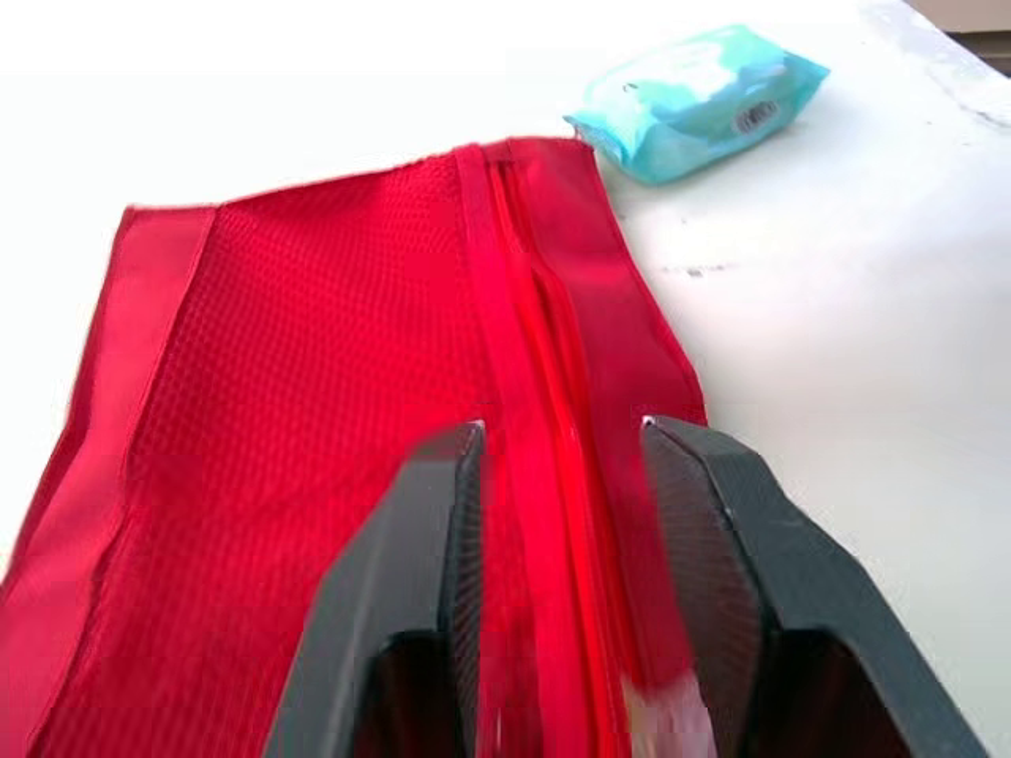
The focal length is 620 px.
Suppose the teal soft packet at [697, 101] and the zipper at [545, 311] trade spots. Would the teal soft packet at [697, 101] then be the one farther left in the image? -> yes
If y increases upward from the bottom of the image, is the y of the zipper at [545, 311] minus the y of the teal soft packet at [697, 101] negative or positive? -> negative
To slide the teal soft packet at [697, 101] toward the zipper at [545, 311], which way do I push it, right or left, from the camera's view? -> left
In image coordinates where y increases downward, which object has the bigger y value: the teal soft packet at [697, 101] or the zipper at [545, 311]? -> the zipper
